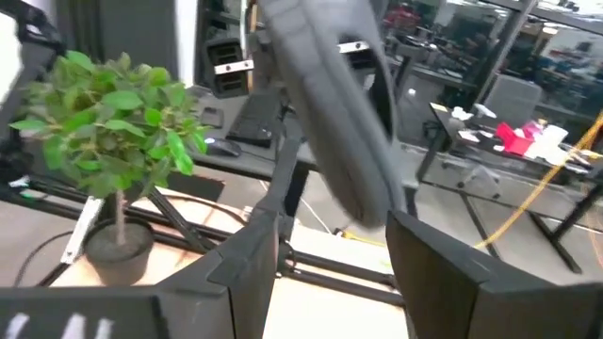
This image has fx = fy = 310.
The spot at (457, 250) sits 0.07 m from the camera.
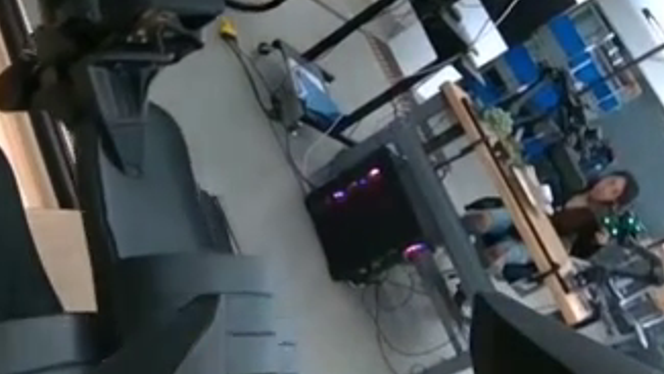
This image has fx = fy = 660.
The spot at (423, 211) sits 3.07 m from the camera.
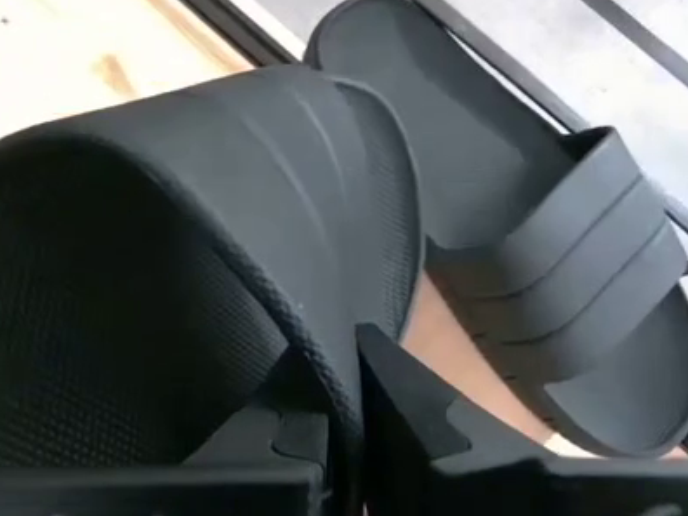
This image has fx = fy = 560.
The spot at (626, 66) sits 1.71 m from the camera.
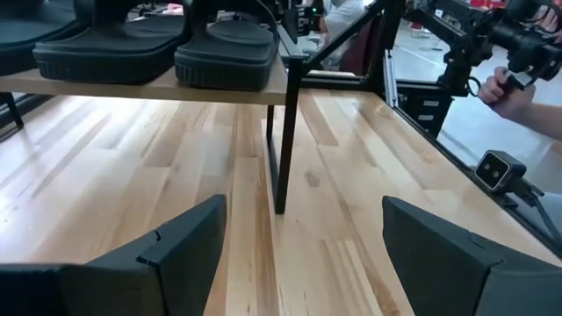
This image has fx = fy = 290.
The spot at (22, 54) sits 0.24 m from the camera.
